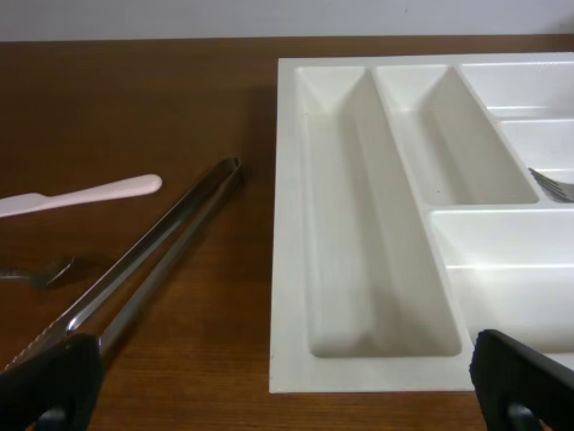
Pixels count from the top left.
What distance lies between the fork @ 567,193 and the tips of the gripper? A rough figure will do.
about 13 in
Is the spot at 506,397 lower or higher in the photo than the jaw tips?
lower
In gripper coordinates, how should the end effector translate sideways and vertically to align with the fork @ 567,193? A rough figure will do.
right by 9 in, then down by 2 in
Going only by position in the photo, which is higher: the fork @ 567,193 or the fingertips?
the fork @ 567,193
